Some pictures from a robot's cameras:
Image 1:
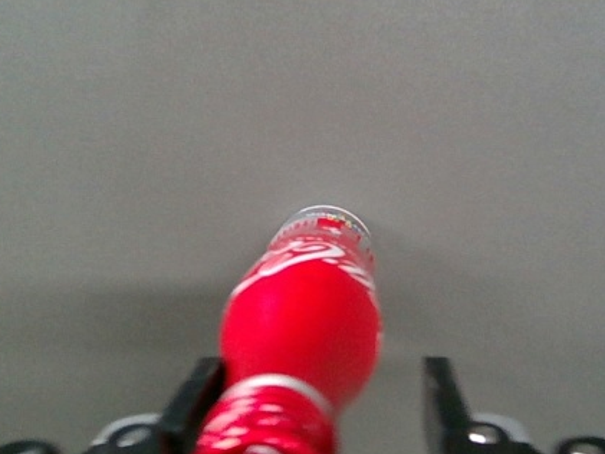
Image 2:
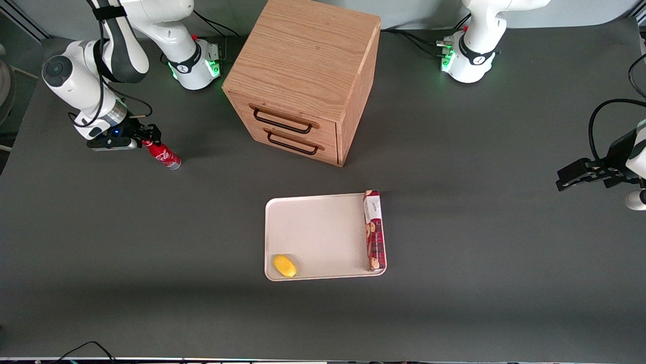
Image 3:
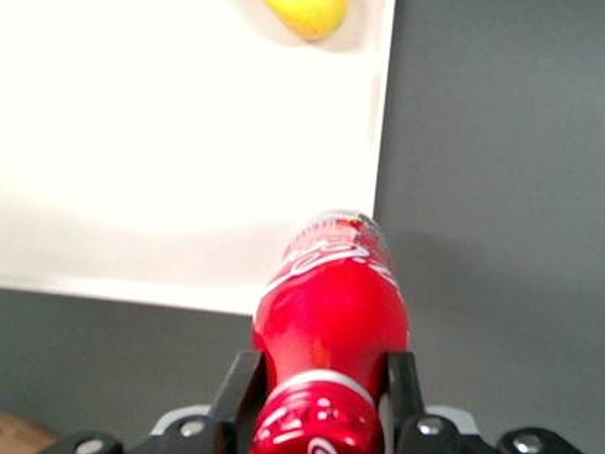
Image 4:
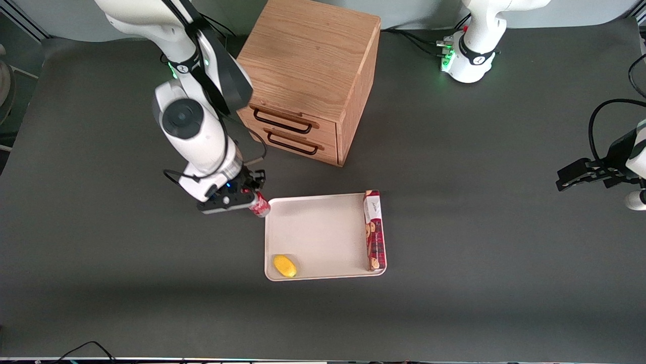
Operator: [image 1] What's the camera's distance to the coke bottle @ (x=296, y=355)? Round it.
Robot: The range from the camera to the coke bottle @ (x=296, y=355) is 13 cm.
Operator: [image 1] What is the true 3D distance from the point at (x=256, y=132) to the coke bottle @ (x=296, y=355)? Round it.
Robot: The 3D distance between the point at (x=256, y=132) and the coke bottle @ (x=296, y=355) comes to 17 cm.
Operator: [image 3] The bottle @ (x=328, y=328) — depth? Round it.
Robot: The bottle @ (x=328, y=328) appears at a camera distance of 15 cm.
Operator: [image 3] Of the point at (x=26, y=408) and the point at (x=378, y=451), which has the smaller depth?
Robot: The point at (x=26, y=408) and the point at (x=378, y=451) differ in depth, and the closer of them is the point at (x=378, y=451).
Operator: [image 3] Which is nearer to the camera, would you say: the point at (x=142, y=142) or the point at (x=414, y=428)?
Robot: Checking the point at (x=142, y=142) against the point at (x=414, y=428), the one with less depth is the point at (x=414, y=428).
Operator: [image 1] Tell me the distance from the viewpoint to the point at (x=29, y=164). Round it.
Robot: In camera coordinates, the point at (x=29, y=164) has a depth of 29 cm.
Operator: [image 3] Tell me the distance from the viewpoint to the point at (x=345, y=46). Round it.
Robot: From the lens, the point at (x=345, y=46) is about 37 cm away.
